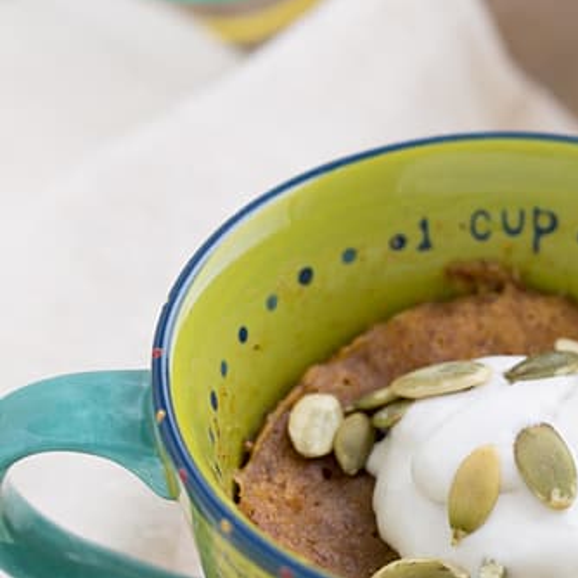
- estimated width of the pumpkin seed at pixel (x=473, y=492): 0.3 inches
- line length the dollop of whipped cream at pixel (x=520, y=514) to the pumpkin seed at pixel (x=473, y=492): 0.3 inches
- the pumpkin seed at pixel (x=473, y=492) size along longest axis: 0.6 inches
